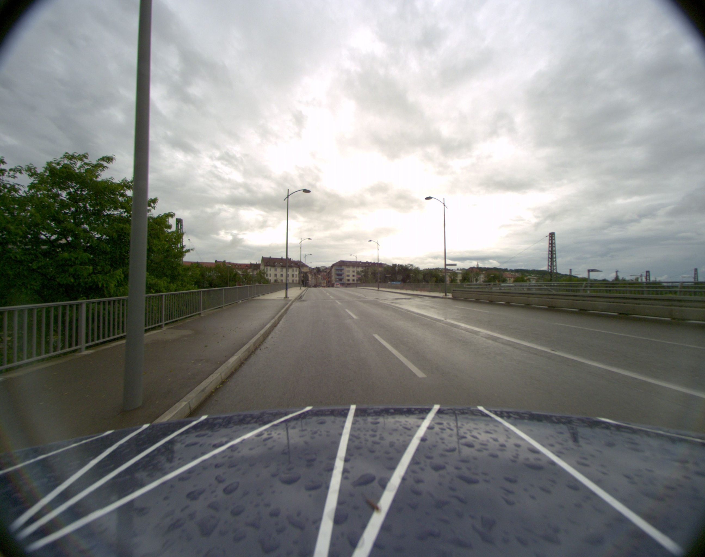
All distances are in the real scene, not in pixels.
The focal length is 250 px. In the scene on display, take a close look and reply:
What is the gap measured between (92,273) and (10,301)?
132 centimetres

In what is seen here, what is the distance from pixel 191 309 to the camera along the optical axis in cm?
897

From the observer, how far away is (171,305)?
304 inches

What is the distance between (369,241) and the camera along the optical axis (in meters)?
43.8

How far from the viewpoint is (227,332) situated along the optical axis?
7.42m

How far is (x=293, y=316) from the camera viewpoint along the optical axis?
37.8ft

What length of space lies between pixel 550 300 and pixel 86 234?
1663 centimetres

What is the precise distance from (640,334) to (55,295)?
15.1 m

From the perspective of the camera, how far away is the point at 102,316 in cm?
523

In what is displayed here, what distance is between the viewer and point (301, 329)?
8.56m

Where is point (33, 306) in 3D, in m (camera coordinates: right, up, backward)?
(-8.07, -0.64, -6.22)

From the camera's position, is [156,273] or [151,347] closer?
[151,347]

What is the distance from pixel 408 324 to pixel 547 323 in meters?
4.83

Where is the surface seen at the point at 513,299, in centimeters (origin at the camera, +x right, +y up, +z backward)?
(879, -102, -1363)

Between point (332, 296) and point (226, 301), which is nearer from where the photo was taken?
point (226, 301)

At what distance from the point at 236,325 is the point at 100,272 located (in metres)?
3.69

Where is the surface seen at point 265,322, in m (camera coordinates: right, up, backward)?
(-3.20, -1.51, -8.99)

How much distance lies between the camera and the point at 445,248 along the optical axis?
70.6 ft

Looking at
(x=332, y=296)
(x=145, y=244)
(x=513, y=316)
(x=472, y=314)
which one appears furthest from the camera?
(x=332, y=296)

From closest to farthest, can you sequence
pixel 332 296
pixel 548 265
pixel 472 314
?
pixel 472 314, pixel 332 296, pixel 548 265

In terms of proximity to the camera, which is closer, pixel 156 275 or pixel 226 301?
pixel 226 301

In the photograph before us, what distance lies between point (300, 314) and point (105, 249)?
7381 millimetres

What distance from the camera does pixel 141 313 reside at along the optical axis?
6.43 meters
